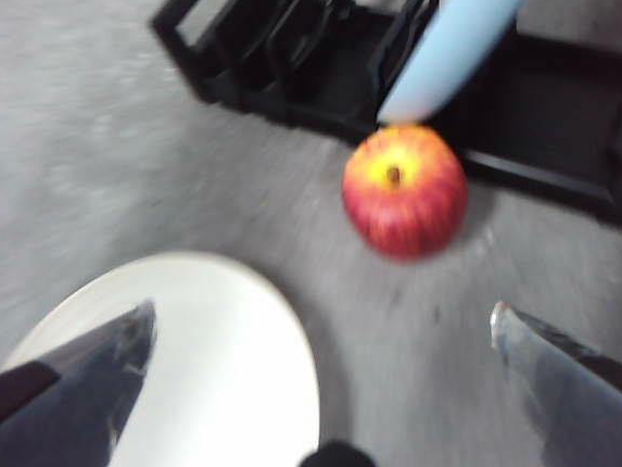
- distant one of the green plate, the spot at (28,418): not in frame
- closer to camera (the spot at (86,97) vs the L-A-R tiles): no L-A-R tiles in this image
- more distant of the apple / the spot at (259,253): the spot at (259,253)
